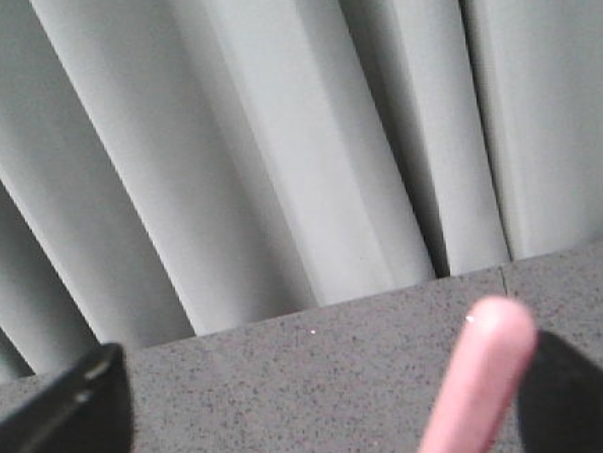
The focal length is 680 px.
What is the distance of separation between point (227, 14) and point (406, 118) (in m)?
0.129

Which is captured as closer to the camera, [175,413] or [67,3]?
[67,3]

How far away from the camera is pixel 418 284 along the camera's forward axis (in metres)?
0.480

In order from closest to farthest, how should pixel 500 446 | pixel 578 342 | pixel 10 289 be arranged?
1. pixel 500 446
2. pixel 578 342
3. pixel 10 289

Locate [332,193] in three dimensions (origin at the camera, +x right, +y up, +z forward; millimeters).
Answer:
(21, 22, 458)

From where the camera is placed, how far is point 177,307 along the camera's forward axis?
0.557 meters

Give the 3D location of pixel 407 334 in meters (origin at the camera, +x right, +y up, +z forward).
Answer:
(0.067, -0.068, 0.434)

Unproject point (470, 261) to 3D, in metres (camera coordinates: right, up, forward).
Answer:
(0.115, -0.024, 0.464)

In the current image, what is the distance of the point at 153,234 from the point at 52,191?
80 mm

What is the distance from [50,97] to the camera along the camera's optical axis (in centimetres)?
47.7

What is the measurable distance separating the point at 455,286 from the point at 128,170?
9.21 inches

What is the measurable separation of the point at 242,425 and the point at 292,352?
0.065 meters

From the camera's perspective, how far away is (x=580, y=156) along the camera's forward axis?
1.412 ft

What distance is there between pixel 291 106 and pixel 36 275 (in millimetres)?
262

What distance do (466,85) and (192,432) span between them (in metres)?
0.269

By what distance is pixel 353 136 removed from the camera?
1.411ft

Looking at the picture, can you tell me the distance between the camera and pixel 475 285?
1.482 feet

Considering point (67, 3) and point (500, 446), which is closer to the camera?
point (500, 446)

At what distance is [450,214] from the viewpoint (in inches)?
17.67

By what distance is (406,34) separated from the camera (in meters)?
0.392

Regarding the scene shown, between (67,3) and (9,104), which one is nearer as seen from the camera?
(67,3)

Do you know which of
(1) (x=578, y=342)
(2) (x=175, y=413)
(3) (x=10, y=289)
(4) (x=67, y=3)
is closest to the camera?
(1) (x=578, y=342)

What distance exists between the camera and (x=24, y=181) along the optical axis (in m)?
0.491
